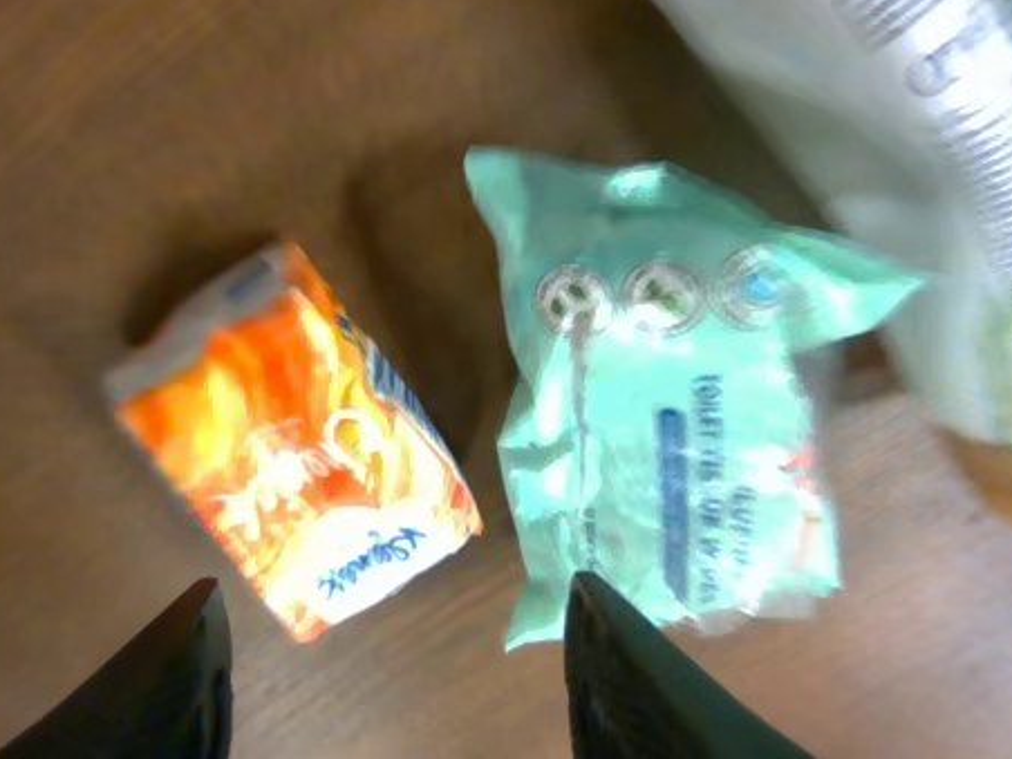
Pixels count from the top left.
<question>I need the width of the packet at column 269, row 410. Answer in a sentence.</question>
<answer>The real width of the packet at column 269, row 410 is roughly 5.0 centimeters.</answer>
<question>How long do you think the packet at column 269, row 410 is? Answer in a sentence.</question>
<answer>The true length of the packet at column 269, row 410, not its pixel size, is 7.7 centimeters.</answer>
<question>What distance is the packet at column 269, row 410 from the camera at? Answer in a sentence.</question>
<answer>The camera is separated from the packet at column 269, row 410 by 14.1 centimeters.</answer>
